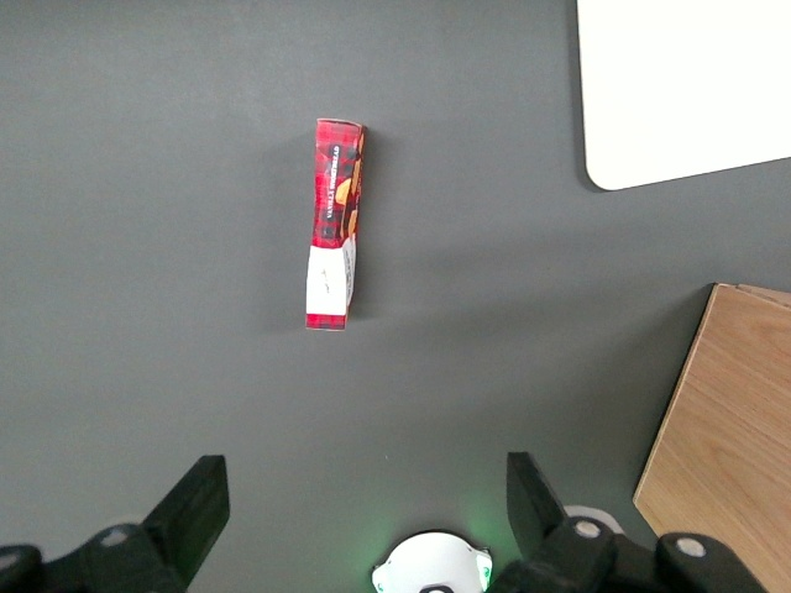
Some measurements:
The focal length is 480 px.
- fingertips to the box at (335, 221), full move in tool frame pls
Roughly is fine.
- 5 cm left, 8 cm up and 32 cm forward to get there.
